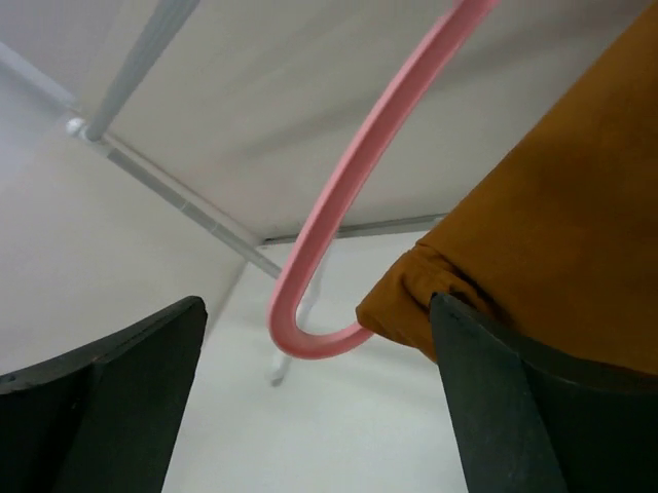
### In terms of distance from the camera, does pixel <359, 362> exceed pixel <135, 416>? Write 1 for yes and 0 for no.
1

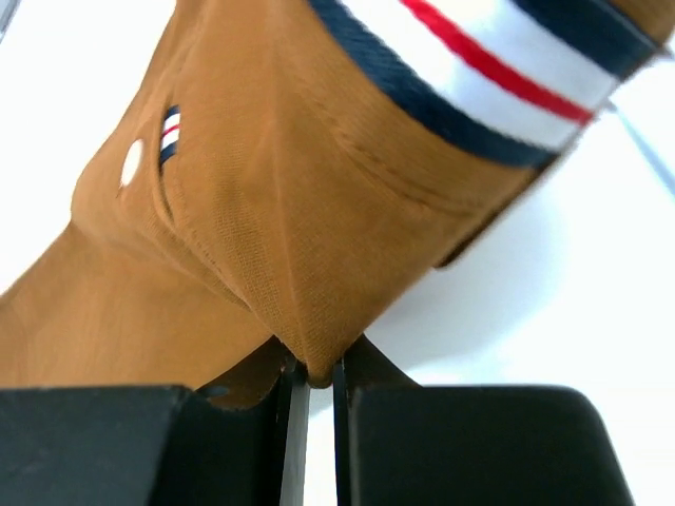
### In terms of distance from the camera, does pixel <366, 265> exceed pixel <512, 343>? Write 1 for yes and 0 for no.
0

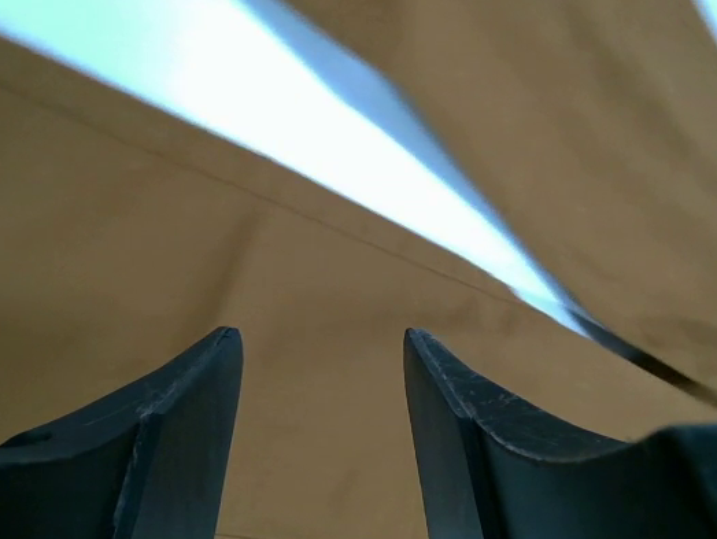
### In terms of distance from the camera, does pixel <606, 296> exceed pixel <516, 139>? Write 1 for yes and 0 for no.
1

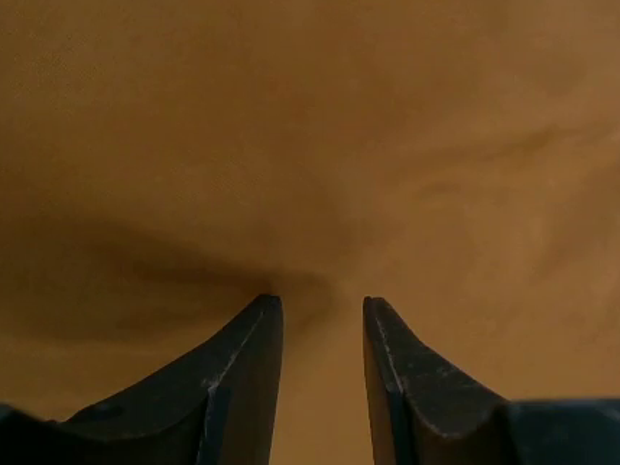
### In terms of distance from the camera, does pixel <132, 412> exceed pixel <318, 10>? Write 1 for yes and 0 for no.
0

